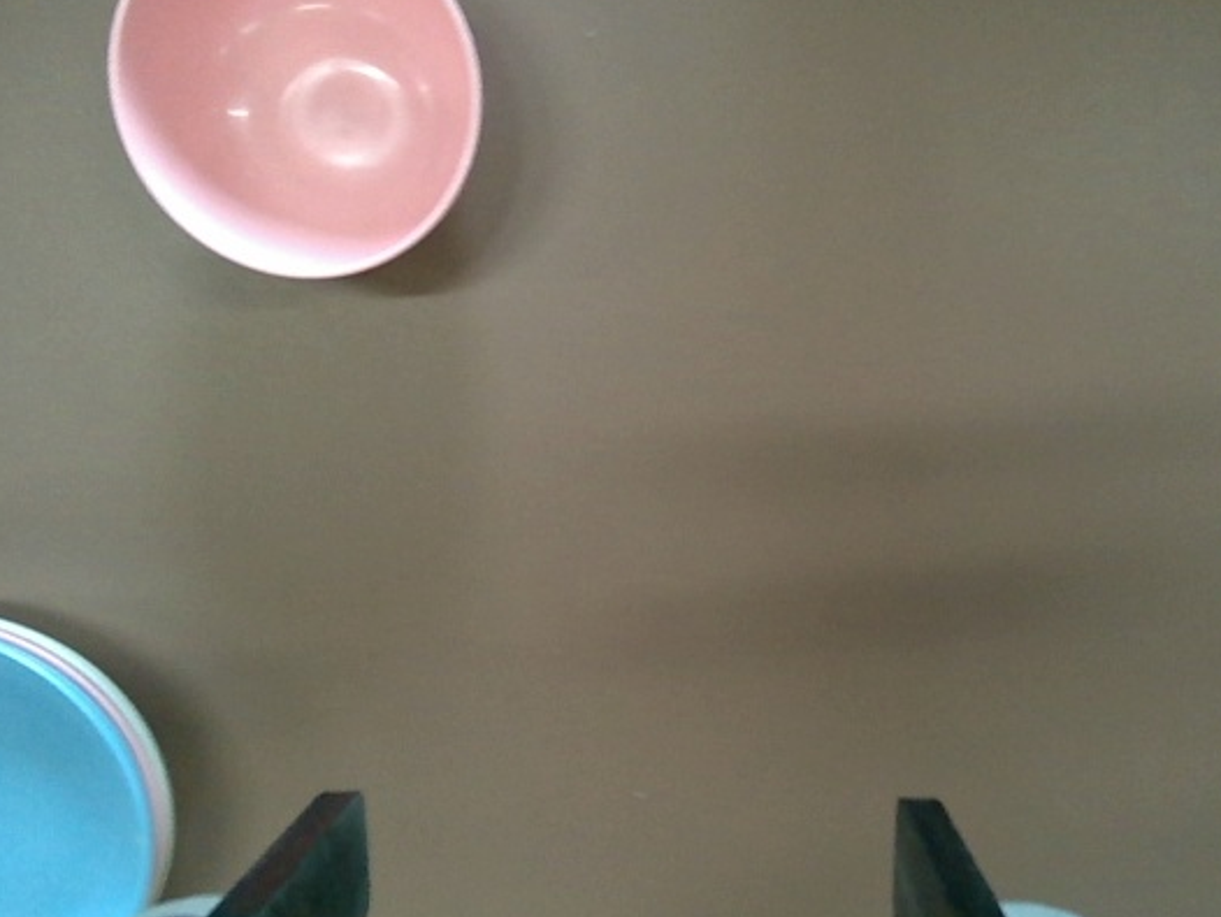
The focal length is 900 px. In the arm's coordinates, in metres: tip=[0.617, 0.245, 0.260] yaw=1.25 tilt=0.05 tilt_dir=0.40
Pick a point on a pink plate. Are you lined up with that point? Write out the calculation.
Pink plate: at (149, 751)
Spot straight below the gripper: (652, 532)
Gap right in the picture ≈ -0.235 m
Gap up in the picture ≈ -0.094 m
Picture right, in the arm's axes = (cos(yaw), sin(yaw)) = (cos(1.25), sin(1.25)) = (0.315, 0.949)
Picture up, in the arm's axes = (-sin(yaw), cos(yaw)) = (-0.949, 0.315)
Move = gap right * picture right + gap up * picture up = -0.235 * (0.315, 0.949) + (-0.094) * (-0.949, 0.315) = (0.015, -0.253) m
New position = tip + move = (0.617, 0.245) + (0.015, -0.253) = (0.632, -0.008) m
Distance to move = sqrt(0.015^2 + (-0.253)^2) = 0.253 m
Lined up (within 0.02 m)? 0.253 >= 0.02, so no
